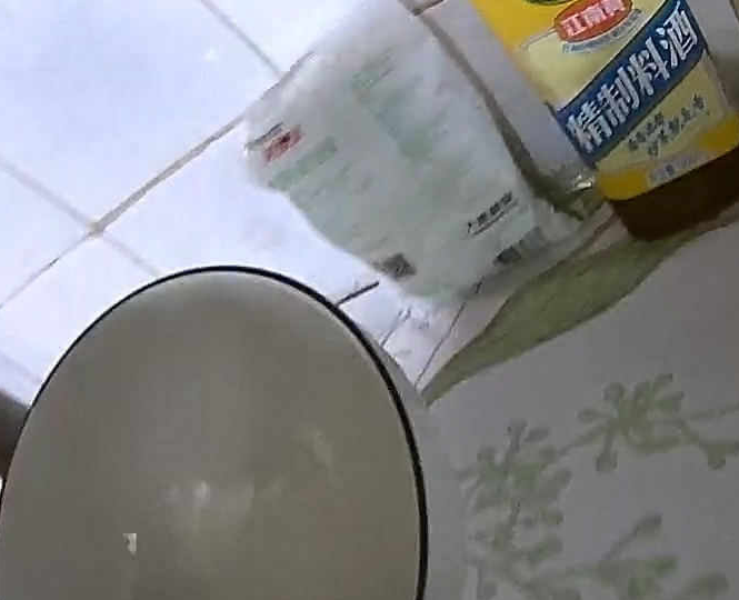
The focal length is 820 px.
**Question:** Estimate the camera's range to pixel (613, 32). In centimeters, please.
**Answer:** 29.6 cm

**Question:** Estimate the camera's range to pixel (662, 286). In centimeters, please.
**Answer:** 34.7 cm

**Question:** Estimate the camera's range to pixel (251, 143). In centimeters, please.
**Answer:** 38.3 cm

**Question:** Estimate the camera's range to pixel (457, 176). In centimeters, please.
**Answer:** 37.5 cm

**Question:** Estimate the camera's range to pixel (26, 163). In centimeters, please.
**Answer:** 42.7 cm

**Question:** Estimate the camera's range to pixel (78, 443). In centimeters, please.
**Answer:** 17.6 cm

**Question:** Give the depth of pixel (392, 340) relative to the camera. In centimeters, please.
**Answer:** 43.7 cm

**Question:** I want to know how far pixel (26, 163) is from pixel (662, 286). In centimeters, please.
**Answer:** 33.5 cm

